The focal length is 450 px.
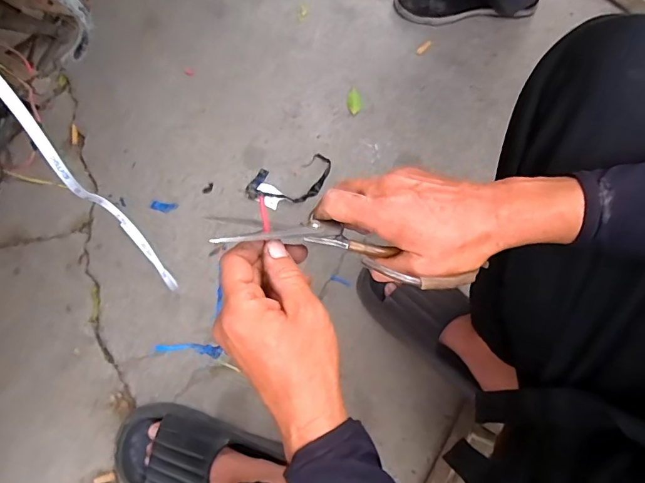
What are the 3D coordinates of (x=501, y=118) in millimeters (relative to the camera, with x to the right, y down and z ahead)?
(324, -222, 810)

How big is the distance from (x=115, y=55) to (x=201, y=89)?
0.16 metres

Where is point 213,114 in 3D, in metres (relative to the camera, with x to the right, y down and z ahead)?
(-0.189, -0.220, 0.775)

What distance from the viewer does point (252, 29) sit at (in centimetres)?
80.7

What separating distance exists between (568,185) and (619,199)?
3.2 cm

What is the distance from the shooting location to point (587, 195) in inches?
12.31

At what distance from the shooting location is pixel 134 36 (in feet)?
2.57

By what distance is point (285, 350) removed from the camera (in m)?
0.28

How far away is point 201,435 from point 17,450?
277 mm

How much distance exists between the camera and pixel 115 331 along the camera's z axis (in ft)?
2.21

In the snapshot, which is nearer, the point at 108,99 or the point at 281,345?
the point at 281,345

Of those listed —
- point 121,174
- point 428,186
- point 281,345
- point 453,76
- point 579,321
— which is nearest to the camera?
point 281,345

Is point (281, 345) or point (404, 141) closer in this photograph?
point (281, 345)

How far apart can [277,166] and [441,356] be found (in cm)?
40.2

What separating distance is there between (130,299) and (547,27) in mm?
913

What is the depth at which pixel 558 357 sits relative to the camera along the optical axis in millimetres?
400

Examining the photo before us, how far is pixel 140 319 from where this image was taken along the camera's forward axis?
67.3cm

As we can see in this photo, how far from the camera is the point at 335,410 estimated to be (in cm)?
29.3

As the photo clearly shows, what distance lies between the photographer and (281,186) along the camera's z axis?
75.2 cm

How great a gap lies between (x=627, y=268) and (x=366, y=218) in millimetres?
220

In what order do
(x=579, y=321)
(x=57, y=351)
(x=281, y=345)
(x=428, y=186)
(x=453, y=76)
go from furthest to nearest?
(x=453, y=76) > (x=57, y=351) > (x=579, y=321) > (x=428, y=186) > (x=281, y=345)

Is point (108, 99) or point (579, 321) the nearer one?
point (579, 321)

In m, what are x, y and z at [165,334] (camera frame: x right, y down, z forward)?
(-0.236, 0.140, 0.673)
